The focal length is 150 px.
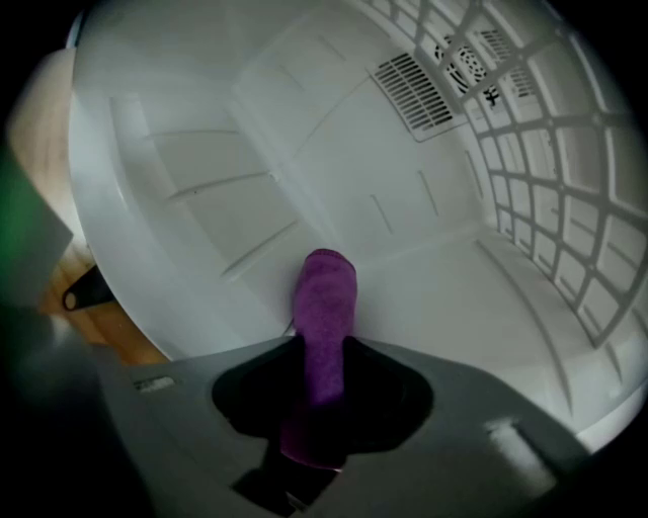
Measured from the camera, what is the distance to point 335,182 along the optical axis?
0.569 ft

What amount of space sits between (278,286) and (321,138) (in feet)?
0.558

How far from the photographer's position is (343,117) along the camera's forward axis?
0.133 metres

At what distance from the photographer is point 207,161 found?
0.096m

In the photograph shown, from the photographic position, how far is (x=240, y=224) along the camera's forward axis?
111 millimetres

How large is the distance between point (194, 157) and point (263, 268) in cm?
10.9

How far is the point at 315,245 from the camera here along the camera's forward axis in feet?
0.605

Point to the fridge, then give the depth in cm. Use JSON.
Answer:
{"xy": [303, 152], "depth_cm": 16.5}

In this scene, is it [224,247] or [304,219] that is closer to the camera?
[224,247]

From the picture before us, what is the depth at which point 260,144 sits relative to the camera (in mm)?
158

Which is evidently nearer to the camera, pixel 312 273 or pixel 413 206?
pixel 312 273

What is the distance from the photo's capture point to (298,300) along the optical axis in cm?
11.1

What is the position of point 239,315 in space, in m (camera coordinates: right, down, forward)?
(-0.056, 0.038, 0.090)

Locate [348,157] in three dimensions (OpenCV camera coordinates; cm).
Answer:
(2.8, -11.5, 15.5)

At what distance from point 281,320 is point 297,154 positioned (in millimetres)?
187

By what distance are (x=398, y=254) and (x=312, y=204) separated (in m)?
0.130

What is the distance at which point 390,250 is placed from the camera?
191 millimetres
